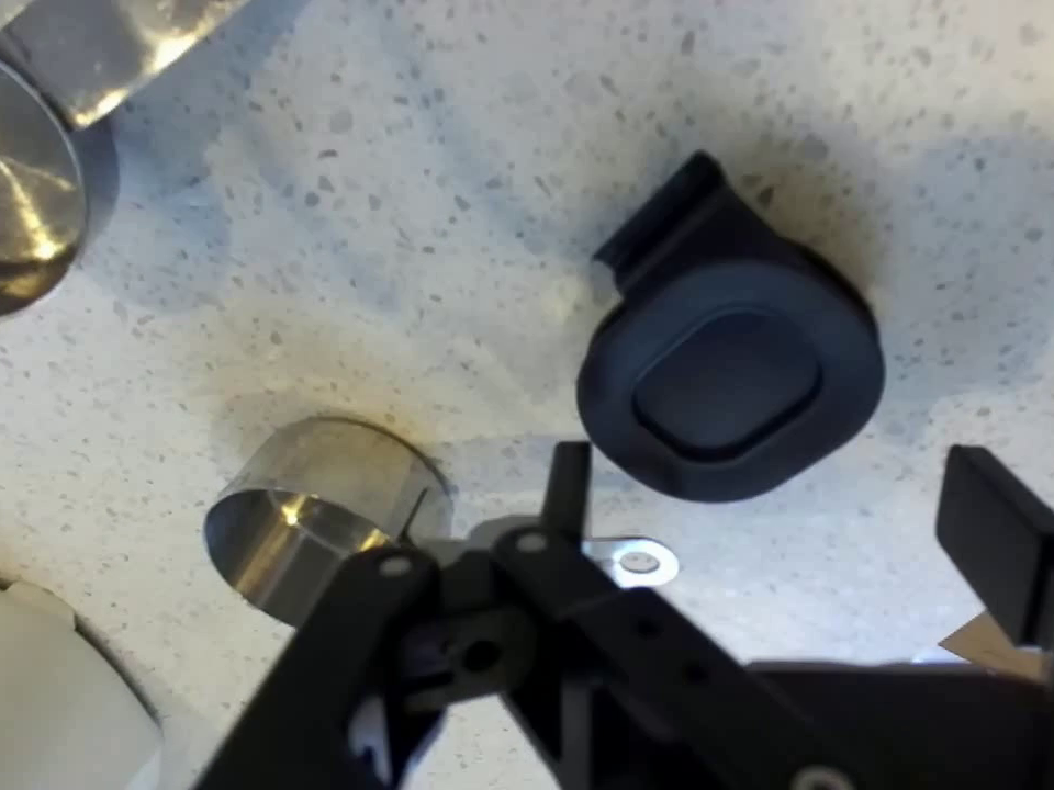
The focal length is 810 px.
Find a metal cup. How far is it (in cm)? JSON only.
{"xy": [335, 492], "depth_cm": 18.8}
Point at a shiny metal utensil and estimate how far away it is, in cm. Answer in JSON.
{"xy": [13, 168], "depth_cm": 14.6}
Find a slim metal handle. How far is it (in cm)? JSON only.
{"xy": [87, 47], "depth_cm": 13.2}
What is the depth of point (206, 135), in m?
0.164
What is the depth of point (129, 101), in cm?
16.2
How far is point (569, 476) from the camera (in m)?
0.143
